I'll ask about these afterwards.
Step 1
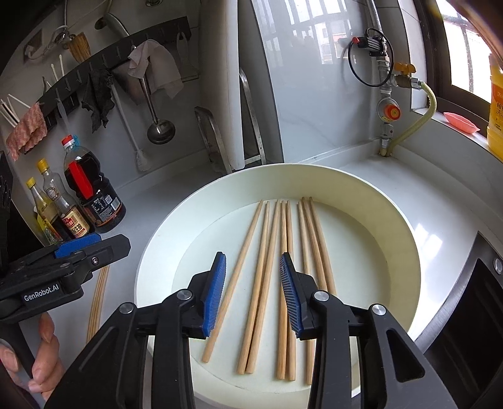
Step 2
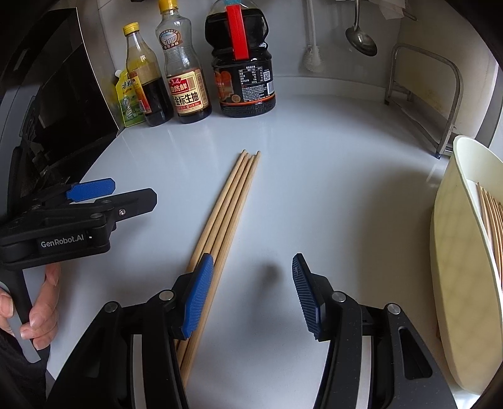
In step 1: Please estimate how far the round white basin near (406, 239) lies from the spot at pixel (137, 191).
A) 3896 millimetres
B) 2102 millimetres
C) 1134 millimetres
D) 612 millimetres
D) 612 millimetres

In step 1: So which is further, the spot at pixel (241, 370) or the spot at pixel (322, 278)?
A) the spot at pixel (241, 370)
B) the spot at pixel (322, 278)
B) the spot at pixel (322, 278)

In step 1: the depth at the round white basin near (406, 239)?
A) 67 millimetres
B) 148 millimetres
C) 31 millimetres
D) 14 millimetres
B) 148 millimetres

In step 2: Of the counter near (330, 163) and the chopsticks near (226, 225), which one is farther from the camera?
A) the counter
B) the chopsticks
A) the counter

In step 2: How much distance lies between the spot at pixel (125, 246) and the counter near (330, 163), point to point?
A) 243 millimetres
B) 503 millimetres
A) 243 millimetres

